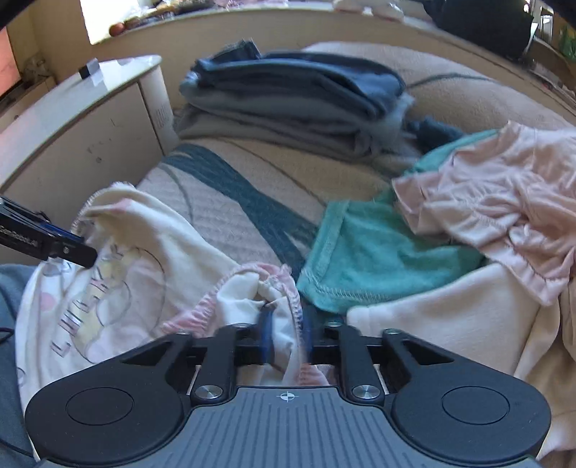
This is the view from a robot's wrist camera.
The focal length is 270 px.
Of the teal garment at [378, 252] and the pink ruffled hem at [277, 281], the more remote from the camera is the teal garment.
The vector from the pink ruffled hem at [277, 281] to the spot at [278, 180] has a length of 5.0 inches.
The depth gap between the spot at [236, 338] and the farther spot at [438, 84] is 9.0 inches.
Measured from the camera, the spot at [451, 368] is 2.4 inches away.
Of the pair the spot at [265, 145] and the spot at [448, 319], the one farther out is the spot at [265, 145].
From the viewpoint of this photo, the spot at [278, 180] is 9.9 inches away.
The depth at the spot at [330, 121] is 10.2 inches.
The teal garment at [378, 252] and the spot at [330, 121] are 6.0 inches apart.
